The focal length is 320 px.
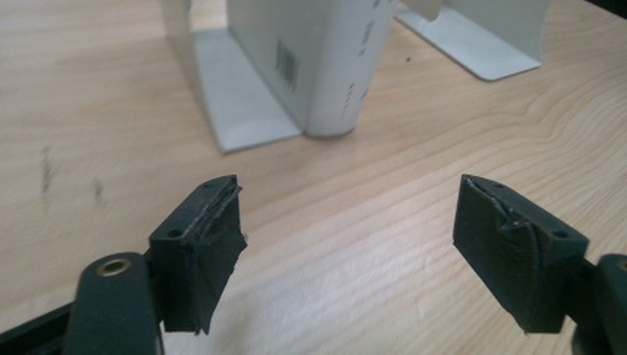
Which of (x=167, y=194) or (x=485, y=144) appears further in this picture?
(x=485, y=144)

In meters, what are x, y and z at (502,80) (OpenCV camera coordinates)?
(0.166, -0.086, 0.280)

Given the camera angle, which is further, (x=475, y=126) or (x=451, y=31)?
(x=451, y=31)

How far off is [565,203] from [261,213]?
0.607 ft

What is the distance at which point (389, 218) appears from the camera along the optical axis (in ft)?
0.55

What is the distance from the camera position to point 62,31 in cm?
22.8

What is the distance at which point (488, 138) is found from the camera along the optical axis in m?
0.23

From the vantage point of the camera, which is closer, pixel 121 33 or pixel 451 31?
pixel 121 33

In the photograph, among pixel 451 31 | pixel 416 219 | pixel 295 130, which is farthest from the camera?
pixel 451 31

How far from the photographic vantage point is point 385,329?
13.3cm

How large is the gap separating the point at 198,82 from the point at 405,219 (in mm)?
144

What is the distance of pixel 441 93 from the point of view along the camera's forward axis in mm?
251

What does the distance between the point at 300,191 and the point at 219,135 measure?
0.192 feet

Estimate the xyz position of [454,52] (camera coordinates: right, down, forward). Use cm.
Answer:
(13.0, -11.6, 29.5)

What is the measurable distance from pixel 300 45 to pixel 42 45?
0.18 m

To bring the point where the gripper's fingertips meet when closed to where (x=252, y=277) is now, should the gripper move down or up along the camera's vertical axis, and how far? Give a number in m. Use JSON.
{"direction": "down", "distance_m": 0.036}

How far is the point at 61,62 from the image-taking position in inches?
8.17

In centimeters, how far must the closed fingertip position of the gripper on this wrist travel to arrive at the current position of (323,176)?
6.7

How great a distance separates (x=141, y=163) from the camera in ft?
0.55

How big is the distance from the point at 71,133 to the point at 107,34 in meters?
0.10

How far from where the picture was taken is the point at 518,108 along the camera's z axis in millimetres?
255

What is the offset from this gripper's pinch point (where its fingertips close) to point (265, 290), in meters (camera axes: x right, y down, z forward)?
(-0.030, 0.040, 0.022)

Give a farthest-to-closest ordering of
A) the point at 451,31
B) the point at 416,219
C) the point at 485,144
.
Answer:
1. the point at 451,31
2. the point at 485,144
3. the point at 416,219

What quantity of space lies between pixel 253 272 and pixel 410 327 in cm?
7.1

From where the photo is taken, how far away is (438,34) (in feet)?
1.02

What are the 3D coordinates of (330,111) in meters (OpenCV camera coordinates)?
(0.010, -0.038, 0.185)

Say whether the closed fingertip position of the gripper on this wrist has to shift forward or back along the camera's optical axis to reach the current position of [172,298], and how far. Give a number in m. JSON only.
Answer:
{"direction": "back", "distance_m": 0.046}
